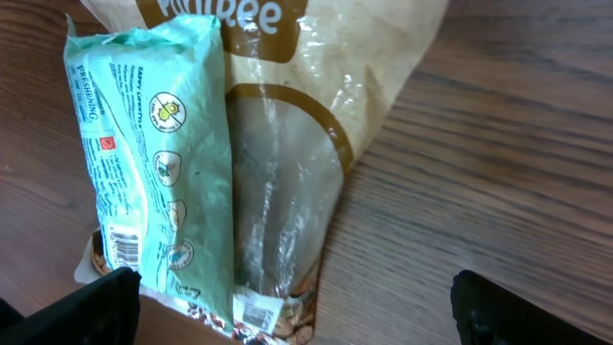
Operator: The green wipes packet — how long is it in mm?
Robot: Looks like 103 millimetres.
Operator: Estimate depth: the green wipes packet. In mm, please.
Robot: 100 millimetres or so.
